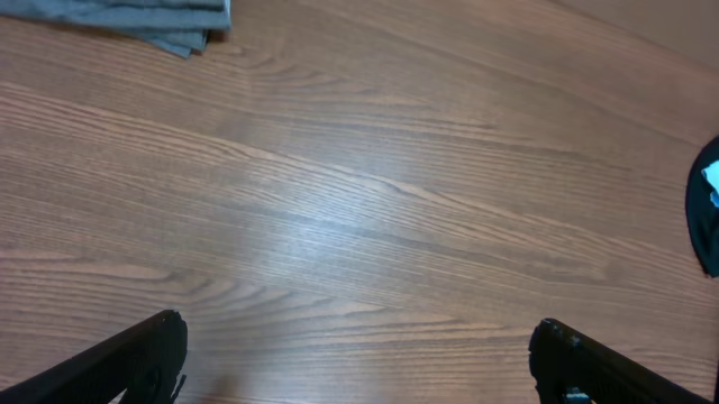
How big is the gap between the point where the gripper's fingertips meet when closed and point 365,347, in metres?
0.381

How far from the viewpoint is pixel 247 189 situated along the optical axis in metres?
0.436

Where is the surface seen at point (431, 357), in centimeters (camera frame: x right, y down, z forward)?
(9.2, 20.0, 47.0)

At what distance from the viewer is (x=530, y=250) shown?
533 mm

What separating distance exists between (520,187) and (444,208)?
0.134 meters

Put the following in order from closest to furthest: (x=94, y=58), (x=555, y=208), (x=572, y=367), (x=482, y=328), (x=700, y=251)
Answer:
(x=572, y=367)
(x=94, y=58)
(x=482, y=328)
(x=555, y=208)
(x=700, y=251)

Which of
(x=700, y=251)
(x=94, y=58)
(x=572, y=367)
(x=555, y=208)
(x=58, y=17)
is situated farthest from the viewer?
(x=700, y=251)

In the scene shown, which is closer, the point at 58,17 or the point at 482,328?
the point at 58,17

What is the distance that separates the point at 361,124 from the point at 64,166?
0.340m

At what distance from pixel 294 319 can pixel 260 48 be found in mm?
340

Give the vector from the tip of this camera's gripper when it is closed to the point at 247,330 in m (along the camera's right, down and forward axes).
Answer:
(-0.128, 0.112, 0.318)

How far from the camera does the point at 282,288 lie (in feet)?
1.412

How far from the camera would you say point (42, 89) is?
15.40 inches

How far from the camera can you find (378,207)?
1.568 feet

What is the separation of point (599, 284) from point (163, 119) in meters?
0.654

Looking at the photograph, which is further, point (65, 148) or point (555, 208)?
point (555, 208)

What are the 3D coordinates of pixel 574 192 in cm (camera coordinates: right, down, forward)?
(33.7, -1.6, 57.2)

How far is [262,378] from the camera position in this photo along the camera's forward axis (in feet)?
1.348

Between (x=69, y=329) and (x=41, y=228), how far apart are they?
10.8 cm

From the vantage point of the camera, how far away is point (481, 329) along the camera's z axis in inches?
19.46

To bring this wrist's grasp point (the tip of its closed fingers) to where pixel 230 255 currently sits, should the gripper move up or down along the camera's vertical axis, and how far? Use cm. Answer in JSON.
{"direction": "down", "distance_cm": 2.7}

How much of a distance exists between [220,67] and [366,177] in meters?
0.227

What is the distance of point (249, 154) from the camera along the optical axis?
44.2cm

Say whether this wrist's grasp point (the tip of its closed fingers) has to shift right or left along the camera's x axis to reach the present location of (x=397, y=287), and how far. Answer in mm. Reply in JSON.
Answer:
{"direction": "right", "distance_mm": 47}

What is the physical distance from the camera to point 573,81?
0.604 m

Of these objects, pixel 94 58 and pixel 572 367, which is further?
pixel 94 58

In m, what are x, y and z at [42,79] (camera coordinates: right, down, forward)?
(-0.346, -0.134, 0.392)
